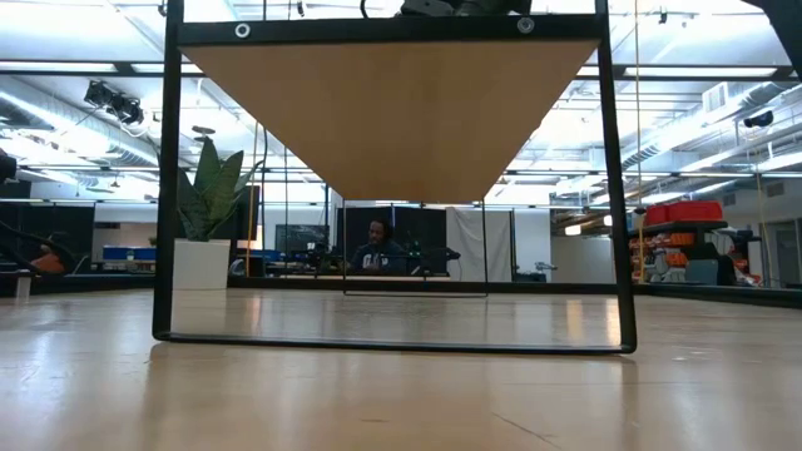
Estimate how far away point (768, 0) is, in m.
0.425
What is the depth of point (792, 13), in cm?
40.5
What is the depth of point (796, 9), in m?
0.400
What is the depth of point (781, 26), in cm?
42.3
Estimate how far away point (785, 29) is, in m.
0.420
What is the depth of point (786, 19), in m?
0.414
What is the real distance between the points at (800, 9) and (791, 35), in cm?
2.6
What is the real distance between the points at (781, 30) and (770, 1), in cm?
3.2
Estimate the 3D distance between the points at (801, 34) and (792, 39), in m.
0.012
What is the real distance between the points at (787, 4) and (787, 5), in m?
0.001
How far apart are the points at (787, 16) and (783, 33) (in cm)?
1.7
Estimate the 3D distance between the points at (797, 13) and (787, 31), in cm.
2.2
